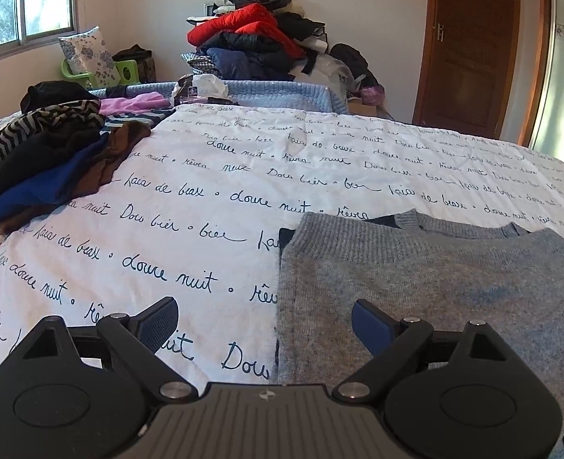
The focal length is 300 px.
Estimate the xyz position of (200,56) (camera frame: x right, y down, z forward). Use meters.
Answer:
(-0.464, -1.019, 1.536)

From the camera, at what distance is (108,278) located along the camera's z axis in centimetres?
24.3

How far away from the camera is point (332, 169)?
421mm

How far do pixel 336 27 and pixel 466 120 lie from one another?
53.70 inches

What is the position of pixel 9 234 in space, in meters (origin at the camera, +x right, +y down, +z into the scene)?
(-0.362, 0.006, 0.284)

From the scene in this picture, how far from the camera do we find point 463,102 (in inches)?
83.08

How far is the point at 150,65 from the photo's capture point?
7.193 feet

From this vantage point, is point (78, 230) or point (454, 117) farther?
point (454, 117)

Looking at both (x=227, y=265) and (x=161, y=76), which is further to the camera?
(x=161, y=76)

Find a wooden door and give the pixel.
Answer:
(473,38)

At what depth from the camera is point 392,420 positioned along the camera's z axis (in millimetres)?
47

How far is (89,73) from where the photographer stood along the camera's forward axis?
1525mm

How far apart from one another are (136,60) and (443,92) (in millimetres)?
2560

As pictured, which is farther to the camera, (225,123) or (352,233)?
(225,123)

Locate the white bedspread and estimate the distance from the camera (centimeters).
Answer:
[188,210], 33.3 centimeters

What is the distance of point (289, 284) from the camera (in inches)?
8.69

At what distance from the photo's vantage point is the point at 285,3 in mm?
1584

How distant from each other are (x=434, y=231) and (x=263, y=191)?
0.208 m

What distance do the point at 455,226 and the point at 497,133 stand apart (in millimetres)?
2725
